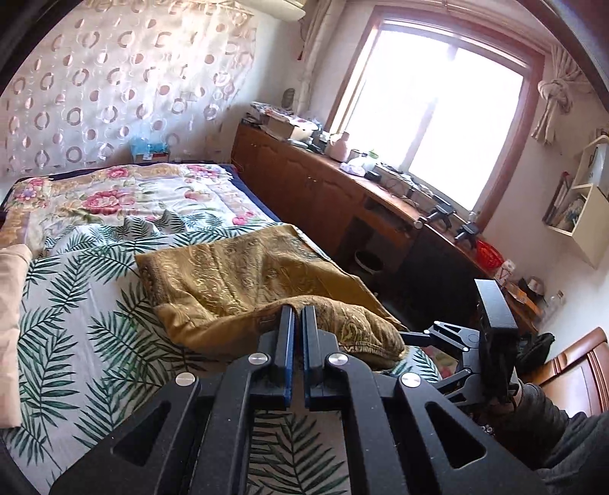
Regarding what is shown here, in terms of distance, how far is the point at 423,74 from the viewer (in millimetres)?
1173

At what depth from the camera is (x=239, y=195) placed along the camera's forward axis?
118.6 cm

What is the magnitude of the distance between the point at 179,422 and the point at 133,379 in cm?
20.3

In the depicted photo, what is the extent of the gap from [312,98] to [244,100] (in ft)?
2.059

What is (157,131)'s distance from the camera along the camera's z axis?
1462 millimetres

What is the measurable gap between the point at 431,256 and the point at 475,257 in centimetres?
56.3

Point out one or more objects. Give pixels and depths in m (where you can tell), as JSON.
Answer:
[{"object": "floral quilt", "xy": [114, 194], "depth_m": 0.806}, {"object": "golden-brown paisley cloth", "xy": [236, 274], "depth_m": 0.344}, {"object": "wooden cabinet", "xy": [324, 183], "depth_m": 1.479}, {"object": "pink pillow", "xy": [11, 305]}]

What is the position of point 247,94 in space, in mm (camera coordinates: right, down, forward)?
(-463, -1489, 1758)

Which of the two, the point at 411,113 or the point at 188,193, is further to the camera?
the point at 411,113

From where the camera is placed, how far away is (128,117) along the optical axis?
121.8 cm

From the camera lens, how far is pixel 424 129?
4.345 feet

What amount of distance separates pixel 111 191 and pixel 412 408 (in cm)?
123.6

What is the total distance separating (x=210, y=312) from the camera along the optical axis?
0.859 feet

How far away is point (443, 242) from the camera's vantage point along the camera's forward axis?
741mm

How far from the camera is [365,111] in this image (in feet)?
5.303

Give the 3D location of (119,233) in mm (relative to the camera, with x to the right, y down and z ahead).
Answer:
(-606, -77, 626)

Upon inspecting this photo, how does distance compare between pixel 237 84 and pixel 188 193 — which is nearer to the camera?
pixel 188 193

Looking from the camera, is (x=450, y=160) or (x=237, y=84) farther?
(x=237, y=84)
